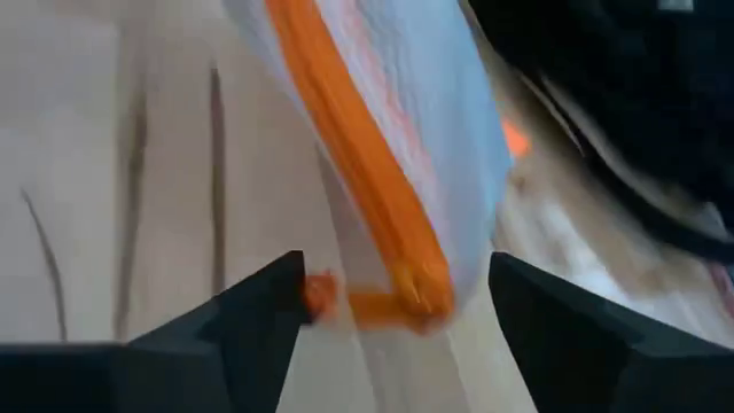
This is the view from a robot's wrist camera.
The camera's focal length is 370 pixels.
I want to know how far pixel 686,124 is from pixel 257,119.
[A] 660 millimetres
[B] 337 millimetres
[C] 172 millimetres
[D] 88 millimetres
-> B
Camera-to-pixel 297,388 range?
[A] 40 millimetres
[B] 74 millimetres
[C] 254 millimetres
[D] 137 millimetres
-> D
Does pixel 257,119 sit beyond the 400 millimetres mark from the camera?
[A] No
[B] Yes
-> A
From where the camera stands, is pixel 252,125 or pixel 694,185 closer?
[A] pixel 694,185
[B] pixel 252,125
-> B
What distance separates pixel 268,350 from the camera?
[A] 76 millimetres
[B] 50 millimetres
[C] 116 millimetres
-> A
